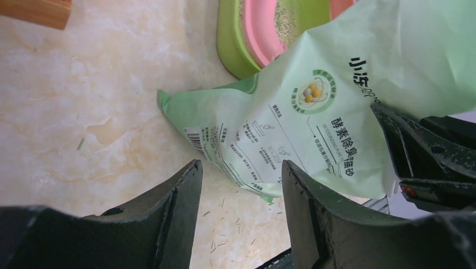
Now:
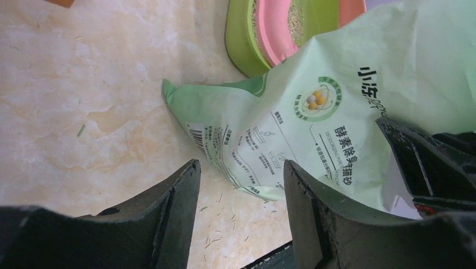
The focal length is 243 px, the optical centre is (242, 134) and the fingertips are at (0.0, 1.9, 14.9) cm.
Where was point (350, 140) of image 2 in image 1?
[347, 131]
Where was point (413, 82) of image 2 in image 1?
[400, 68]
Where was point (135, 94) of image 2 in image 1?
[131, 106]
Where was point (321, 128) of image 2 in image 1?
[318, 120]
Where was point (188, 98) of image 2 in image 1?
[183, 104]
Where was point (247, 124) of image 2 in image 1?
[242, 120]
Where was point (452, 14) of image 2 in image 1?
out of view
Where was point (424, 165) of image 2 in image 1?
[407, 148]
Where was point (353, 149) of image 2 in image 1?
[351, 140]
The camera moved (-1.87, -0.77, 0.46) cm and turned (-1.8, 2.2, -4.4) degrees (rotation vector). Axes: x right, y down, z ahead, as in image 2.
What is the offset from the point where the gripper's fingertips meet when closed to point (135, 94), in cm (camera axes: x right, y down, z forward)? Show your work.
Match in image 1: (131, 106)
Lens distortion: small
Corrected for the turn = (131, 106) rotated by (1.8, -2.2, 4.4) degrees = (122, 89)
Parallax in x = 122 − 135 = -13 px
Pixels from centre = 122 − 242 = -120 px
Depth = (focal length × move right − pixels from centre × move ahead) / parallax = (243 × (-1.87) − (-120) × 0.46) / (-13) = (-454.41 − (-55.2)) / (-13) = -399.21 / (-13) = 30.7 cm
Right of the camera = (x − centre x) × depth / focal length = (135 − 242) × 30.7 / 243 = -13.5 cm
Down from the camera = (y − centre y) × depth / focal length = (94 − 134) × 30.7 / 243 = -5.1 cm
From the fingertips = (right, down, depth) − fingertips = (-13.5, -5.1, 30.7) − (0.0, 1.9, 14.9) = (-13.5, -7.0, 15.8) cm
Is that point where the fingertips would close? no
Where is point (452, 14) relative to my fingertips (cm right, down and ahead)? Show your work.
Match in image 1: out of view, so can't triangulate
Depth by eye ≈ 16.2 cm
Right of the camera ≈ 14.2 cm
Down from the camera ≈ -8.1 cm
From the fingertips = (right, down, depth) − fingertips = (14.2, -8.1, 16.2) − (0.0, 1.9, 14.9) = (14.2, -10.0, 1.3) cm
Is that point where the fingertips would close? no
